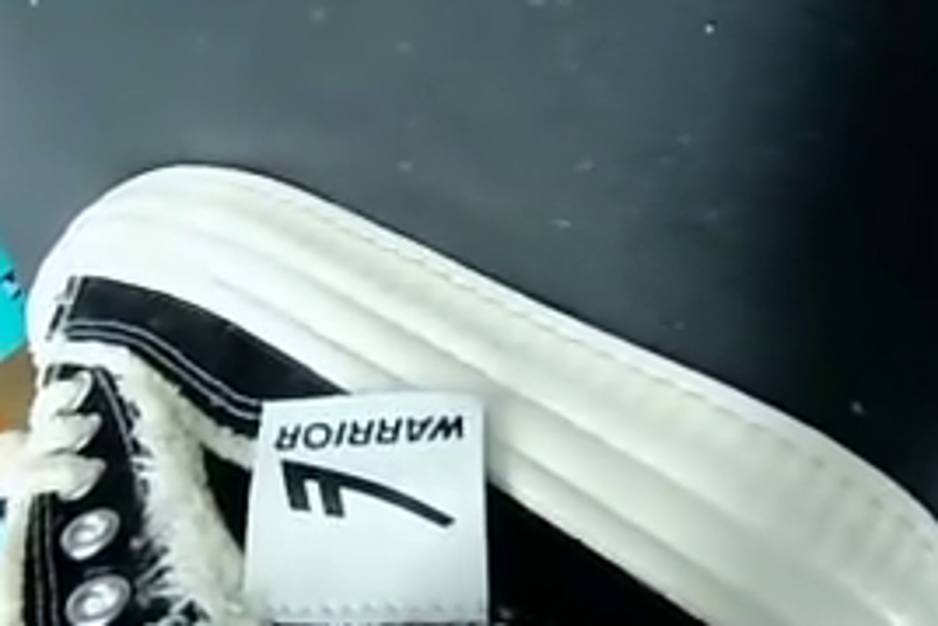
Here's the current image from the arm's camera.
**Question:** What's the actual width across the white tag @ x=369, y=491?
1) 5.5 cm
2) 3.5 cm
3) 8.8 cm
**Answer:** 2

**Question:** Let me know the depth of the white tag @ x=369, y=491.
1) 5.9 cm
2) 10.5 cm
**Answer:** 2

